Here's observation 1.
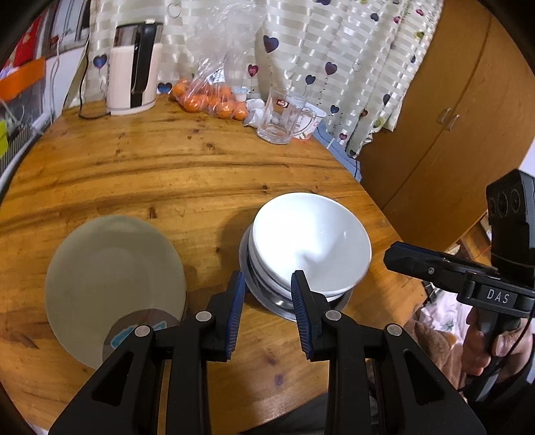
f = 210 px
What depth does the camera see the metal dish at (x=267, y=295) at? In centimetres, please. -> 16.5 cm
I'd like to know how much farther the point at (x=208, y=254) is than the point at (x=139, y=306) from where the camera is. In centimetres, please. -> 8.2 cm
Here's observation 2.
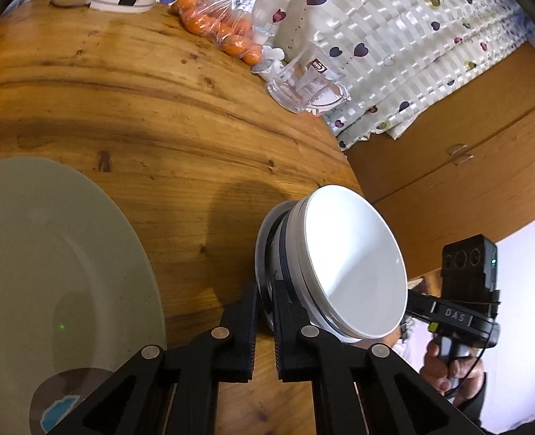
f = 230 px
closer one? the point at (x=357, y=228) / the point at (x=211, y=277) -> The point at (x=211, y=277)
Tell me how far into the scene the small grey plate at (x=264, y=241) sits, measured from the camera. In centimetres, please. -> 14.7 cm
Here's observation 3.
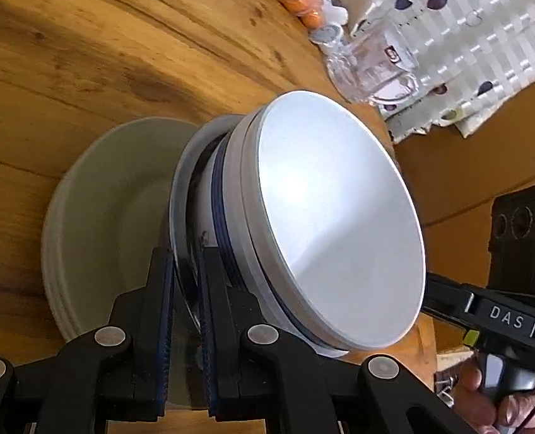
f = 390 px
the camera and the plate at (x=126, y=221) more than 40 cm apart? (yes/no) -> No
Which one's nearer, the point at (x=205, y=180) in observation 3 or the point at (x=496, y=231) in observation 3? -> The point at (x=205, y=180) in observation 3
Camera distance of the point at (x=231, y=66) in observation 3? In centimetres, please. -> 32.6 cm
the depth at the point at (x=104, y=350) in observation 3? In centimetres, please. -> 7.4 cm
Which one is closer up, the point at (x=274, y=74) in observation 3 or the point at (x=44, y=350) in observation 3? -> The point at (x=44, y=350) in observation 3
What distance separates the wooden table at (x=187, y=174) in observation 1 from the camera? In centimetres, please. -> 29.0 cm
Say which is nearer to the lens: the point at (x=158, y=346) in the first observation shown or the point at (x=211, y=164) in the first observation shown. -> The point at (x=158, y=346) in the first observation shown
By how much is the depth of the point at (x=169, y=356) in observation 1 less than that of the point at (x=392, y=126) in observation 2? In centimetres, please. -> 80.9 cm
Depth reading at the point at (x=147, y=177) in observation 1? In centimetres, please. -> 26.1 cm
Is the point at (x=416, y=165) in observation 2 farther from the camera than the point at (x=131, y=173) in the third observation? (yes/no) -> Yes
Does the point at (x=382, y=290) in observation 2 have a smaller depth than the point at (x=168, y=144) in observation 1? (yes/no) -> Yes
